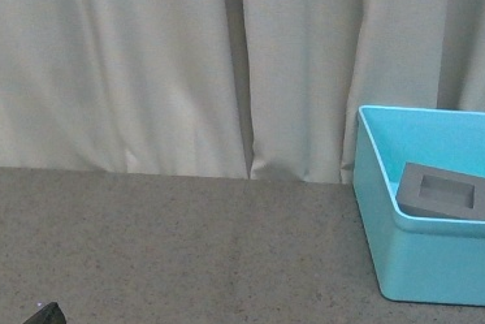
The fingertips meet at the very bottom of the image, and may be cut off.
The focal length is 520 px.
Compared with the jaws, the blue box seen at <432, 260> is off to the right.
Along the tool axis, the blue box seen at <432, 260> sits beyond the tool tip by 12 in.
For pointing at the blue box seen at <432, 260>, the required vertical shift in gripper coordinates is down.
